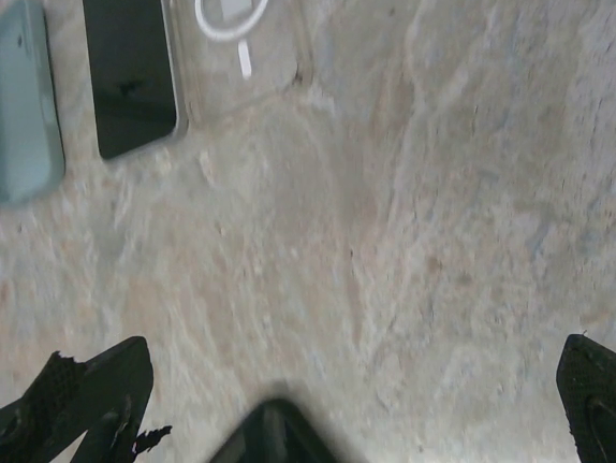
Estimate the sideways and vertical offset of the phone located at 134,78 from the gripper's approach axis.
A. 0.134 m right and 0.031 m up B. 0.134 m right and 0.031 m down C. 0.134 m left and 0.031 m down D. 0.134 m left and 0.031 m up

D. 0.134 m left and 0.031 m up

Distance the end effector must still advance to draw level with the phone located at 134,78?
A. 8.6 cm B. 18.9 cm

B. 18.9 cm

